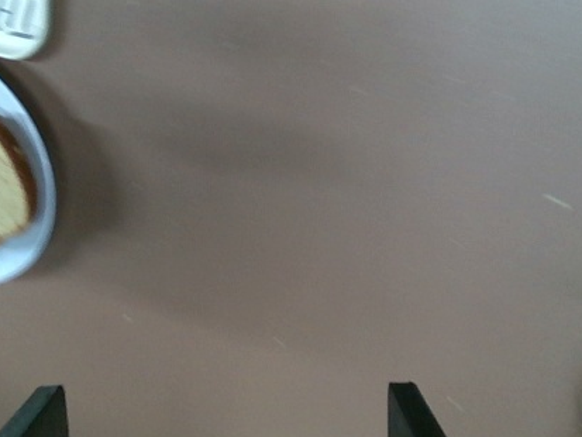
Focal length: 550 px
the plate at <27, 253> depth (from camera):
45.6 cm
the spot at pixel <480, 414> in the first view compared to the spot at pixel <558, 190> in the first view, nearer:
the spot at pixel <558, 190> in the first view
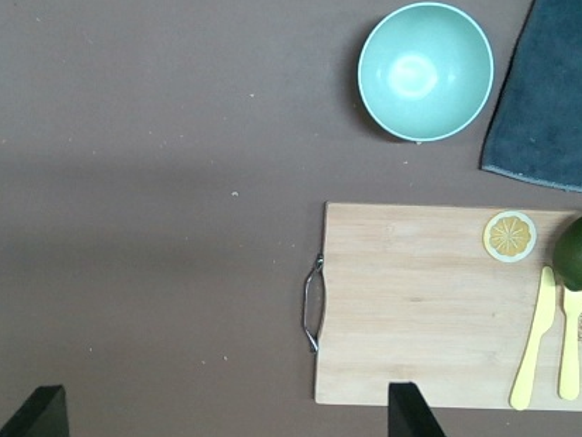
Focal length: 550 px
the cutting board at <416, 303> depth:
62.1 cm
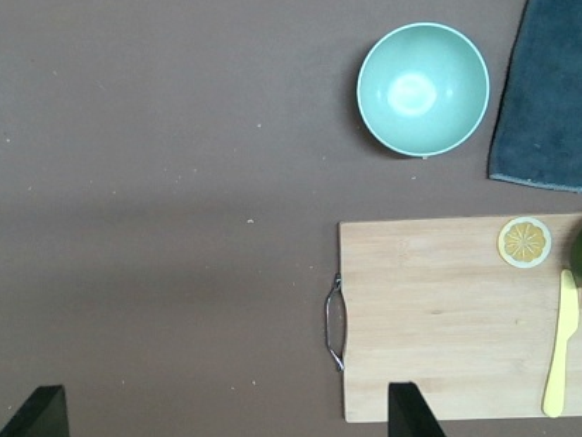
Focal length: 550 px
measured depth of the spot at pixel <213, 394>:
65.1 cm
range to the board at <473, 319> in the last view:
62.9 cm
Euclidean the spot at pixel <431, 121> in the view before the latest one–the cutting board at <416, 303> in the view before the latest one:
20.3 cm
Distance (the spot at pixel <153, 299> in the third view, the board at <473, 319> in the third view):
36.7 cm
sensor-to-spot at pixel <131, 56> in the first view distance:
40.6 cm
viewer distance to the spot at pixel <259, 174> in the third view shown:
61.1 cm
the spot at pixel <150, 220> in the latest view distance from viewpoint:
61.7 cm
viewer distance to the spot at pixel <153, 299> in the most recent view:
63.2 cm
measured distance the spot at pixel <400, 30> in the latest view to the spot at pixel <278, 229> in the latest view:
24.8 cm
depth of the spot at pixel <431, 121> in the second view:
56.4 cm
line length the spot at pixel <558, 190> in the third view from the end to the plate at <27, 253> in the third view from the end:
42.0 cm
